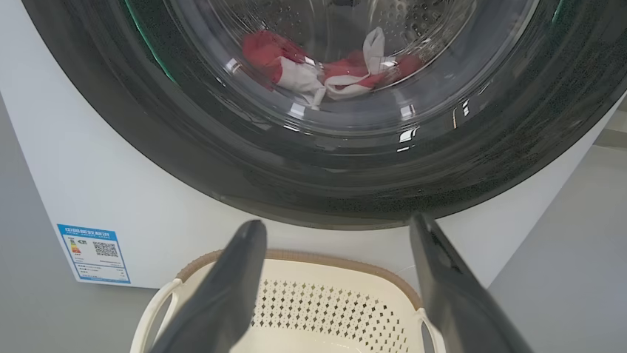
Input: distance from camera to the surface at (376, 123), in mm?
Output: I'd say 342 millimetres.
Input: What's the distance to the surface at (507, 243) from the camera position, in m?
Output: Maybe 0.434 metres.
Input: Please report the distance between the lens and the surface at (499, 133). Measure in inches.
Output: The surface at (499, 133) sits about 11.4 inches away.
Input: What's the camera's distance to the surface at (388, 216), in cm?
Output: 34.2 centimetres from the camera.
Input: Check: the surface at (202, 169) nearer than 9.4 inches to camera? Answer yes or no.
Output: no
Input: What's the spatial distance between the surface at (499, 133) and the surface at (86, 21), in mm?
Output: Looks like 323 millimetres.
